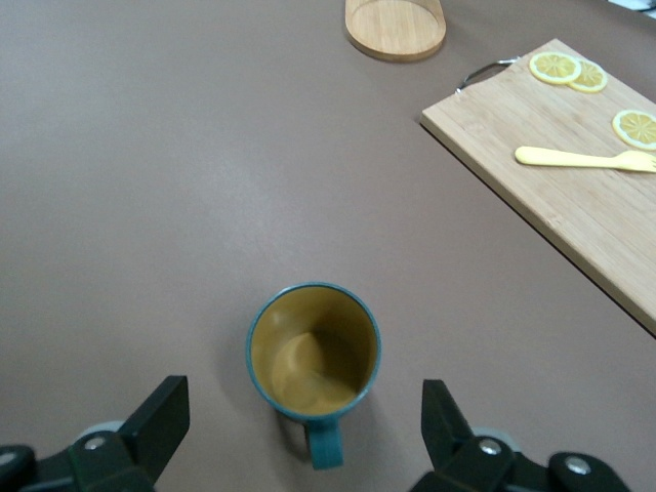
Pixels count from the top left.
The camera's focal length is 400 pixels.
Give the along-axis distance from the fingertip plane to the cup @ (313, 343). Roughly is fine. Close to 7 inches.
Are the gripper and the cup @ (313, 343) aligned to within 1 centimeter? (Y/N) N.
